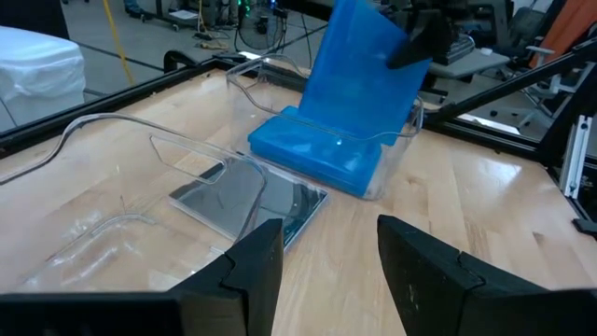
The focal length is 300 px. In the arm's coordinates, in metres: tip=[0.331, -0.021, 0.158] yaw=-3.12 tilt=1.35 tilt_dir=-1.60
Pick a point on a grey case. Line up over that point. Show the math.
Grey case: pixel (279, 202)
Spot straight below the gripper: below the picture
Offset right in the picture: about -0.004 m
Offset up in the picture: about 0.209 m
Picture right, in the arm's axes = (cos(yaw), sin(yaw)) = (cos(-3.12), sin(-3.12)) = (-1.000, -0.022)
Picture up, in the arm's axes = (-sin(yaw), cos(yaw)) = (0.022, -1.000)
Move = offset right * picture right + offset up * picture up = -0.004 * (-1.000, -0.022) + 0.209 * (0.022, -1.000) = (0.009, -0.209) m
Target = tip + move = (0.331, -0.021) + (0.009, -0.209) = (0.340, -0.230) m
Distance to move = sqrt(0.009^2 + (-0.209)^2) = 0.209 m
Lined up before the move (within 0.02 m)? 0.209 >= 0.02, so no
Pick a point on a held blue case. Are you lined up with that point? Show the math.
Held blue case: pixel (359, 69)
Spot straight below the gripper: below the picture
Offset right in the picture: about 0.071 m
Offset up in the picture: about 0.338 m
Picture right, in the arm's axes = (cos(yaw), sin(yaw)) = (cos(-3.12), sin(-3.12)) = (-1.000, -0.022)
Picture up, in the arm's axes = (-sin(yaw), cos(yaw)) = (0.022, -1.000)
Move = offset right * picture right + offset up * picture up = 0.071 * (-1.000, -0.022) + 0.338 * (0.022, -1.000) = (-0.064, -0.340) m
Target = tip + move = (0.331, -0.021) + (-0.064, -0.340) = (0.267, -0.361) m
Distance to move = sqrt((-0.064)^2 + (-0.340)^2) = 0.346 m
Lined up (within 0.02 m)? 0.346 >= 0.02, so no
